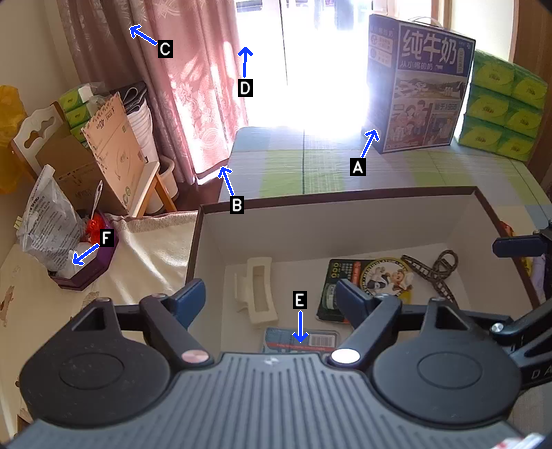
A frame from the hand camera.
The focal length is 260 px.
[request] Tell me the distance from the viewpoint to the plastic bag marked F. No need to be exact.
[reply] 63 cm.
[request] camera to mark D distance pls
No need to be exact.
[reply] 118 cm.
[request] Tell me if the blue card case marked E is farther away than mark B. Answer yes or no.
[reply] No.
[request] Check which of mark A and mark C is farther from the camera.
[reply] Mark C.
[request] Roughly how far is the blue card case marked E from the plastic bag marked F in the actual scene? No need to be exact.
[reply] 76 cm.
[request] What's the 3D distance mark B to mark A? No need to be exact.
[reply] 131 cm.
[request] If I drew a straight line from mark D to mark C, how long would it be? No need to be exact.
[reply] 65 cm.
